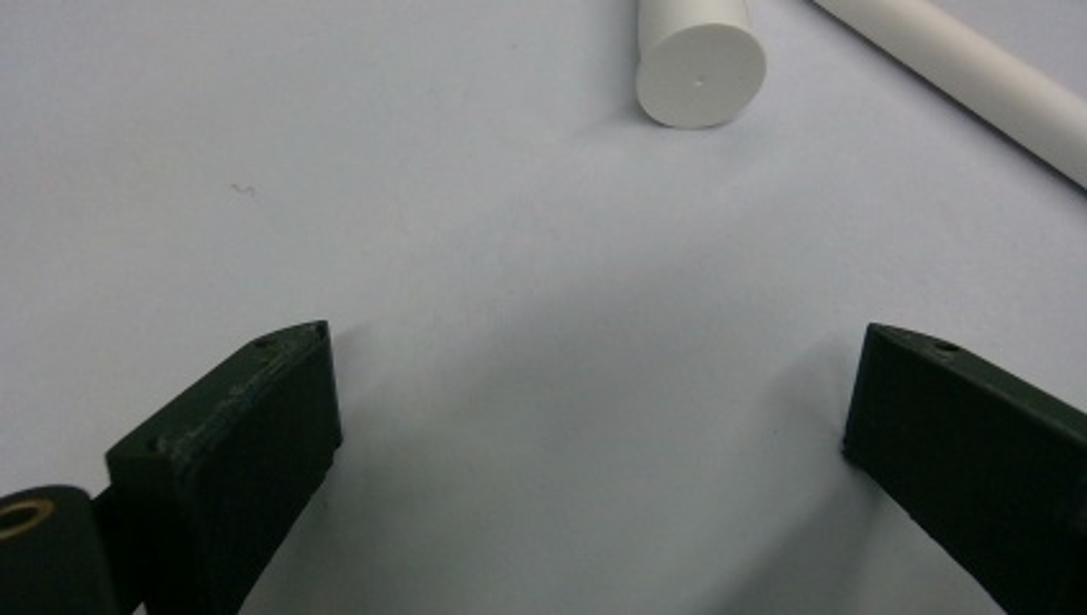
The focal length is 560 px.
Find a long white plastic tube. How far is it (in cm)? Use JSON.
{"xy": [1024, 103], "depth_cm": 11.9}
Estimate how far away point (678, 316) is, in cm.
10.7
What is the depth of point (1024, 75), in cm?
12.0
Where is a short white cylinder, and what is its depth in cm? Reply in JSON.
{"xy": [703, 57], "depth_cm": 11.3}
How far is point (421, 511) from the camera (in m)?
0.092
